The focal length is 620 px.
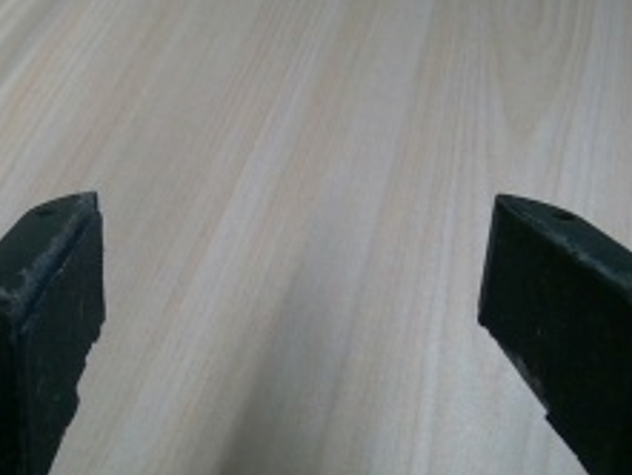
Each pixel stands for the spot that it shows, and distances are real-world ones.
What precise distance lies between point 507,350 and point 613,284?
0.088ft

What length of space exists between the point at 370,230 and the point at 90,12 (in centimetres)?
11.9

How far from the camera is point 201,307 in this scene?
0.512 ft

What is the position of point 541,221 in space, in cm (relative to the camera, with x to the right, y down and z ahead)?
(3.2, -0.2, 9.4)

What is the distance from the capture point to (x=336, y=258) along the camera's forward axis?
6.69 inches

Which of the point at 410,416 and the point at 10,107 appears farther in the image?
the point at 10,107

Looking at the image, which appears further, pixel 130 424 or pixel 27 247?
pixel 130 424

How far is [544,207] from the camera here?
0.099m

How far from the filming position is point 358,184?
183mm

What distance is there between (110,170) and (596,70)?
0.555ft

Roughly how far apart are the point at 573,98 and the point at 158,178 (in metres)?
0.140

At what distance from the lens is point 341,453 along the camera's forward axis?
14.6 cm

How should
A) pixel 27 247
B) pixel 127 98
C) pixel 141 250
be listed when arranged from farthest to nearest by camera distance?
pixel 127 98, pixel 141 250, pixel 27 247

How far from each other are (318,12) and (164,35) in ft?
0.182

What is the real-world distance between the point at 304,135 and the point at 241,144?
0.020 m

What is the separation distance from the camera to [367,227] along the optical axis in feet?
0.579

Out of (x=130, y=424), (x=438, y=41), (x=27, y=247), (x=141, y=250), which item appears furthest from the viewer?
(x=438, y=41)

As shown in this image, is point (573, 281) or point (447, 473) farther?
point (447, 473)

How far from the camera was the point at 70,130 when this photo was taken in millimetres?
174

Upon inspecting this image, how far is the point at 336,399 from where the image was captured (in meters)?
0.152

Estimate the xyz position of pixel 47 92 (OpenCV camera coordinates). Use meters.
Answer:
(-0.082, -0.044, 0.179)

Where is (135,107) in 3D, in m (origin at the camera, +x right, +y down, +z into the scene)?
(-0.055, -0.040, 0.182)

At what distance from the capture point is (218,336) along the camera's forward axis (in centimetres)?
15.4
